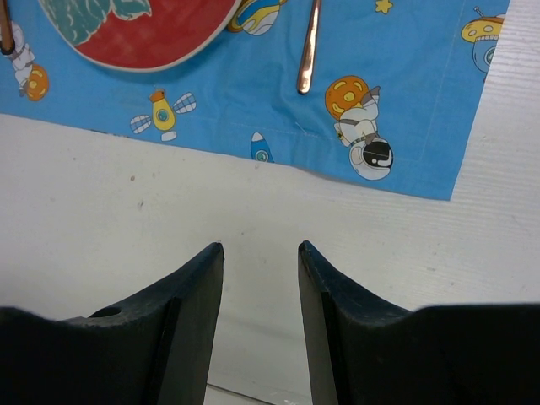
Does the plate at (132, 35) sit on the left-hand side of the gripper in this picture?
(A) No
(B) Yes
(B)
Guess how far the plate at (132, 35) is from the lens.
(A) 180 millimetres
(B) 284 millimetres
(B)
